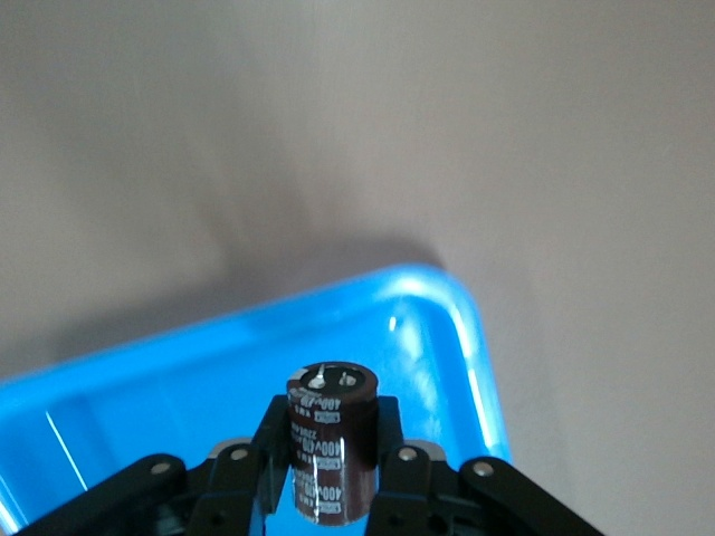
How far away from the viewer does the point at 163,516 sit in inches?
4.10

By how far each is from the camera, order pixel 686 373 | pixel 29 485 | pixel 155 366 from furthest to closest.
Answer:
pixel 686 373, pixel 29 485, pixel 155 366

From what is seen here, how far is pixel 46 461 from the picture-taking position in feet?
0.758

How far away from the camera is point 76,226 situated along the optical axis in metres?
0.215

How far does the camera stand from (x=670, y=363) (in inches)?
10.08

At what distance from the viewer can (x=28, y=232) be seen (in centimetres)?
21.4

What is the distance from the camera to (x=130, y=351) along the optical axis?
198 millimetres

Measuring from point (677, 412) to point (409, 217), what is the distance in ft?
0.684

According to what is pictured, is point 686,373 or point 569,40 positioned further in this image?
point 686,373

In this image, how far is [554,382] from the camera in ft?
0.832

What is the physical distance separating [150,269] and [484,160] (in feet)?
0.595

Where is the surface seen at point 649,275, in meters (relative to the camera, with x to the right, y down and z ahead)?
(0.163, 0.001, 0.242)

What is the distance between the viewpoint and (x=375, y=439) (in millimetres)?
136

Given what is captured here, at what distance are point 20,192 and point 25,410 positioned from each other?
0.344 ft

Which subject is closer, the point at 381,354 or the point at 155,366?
the point at 155,366

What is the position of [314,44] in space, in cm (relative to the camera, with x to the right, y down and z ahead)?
(-2.2, -10.9, 20.4)

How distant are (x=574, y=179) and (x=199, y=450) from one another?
25.3cm

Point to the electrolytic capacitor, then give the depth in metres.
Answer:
(332, 441), 0.127 metres
